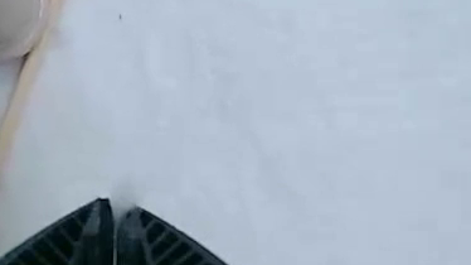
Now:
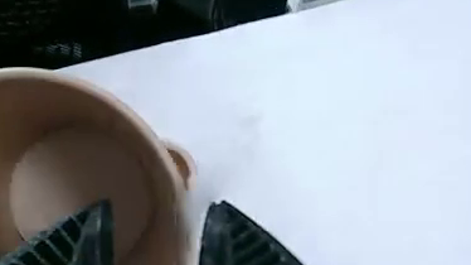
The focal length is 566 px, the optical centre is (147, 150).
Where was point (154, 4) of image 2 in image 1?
out of view
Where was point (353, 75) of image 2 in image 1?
out of view
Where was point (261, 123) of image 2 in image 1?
out of view
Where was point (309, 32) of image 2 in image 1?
out of view
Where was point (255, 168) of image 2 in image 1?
out of view
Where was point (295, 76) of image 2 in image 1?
out of view
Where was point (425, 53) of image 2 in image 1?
out of view
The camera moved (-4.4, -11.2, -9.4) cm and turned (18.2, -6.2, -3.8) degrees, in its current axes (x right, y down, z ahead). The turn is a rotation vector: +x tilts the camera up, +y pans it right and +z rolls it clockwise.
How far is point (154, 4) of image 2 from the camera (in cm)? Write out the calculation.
Same point in image 1: out of view, so can't triangulate
Depth ≈ 59.6 cm
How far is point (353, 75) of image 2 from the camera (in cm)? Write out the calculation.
Same point in image 1: out of view, so can't triangulate
Depth ≈ 40.9 cm
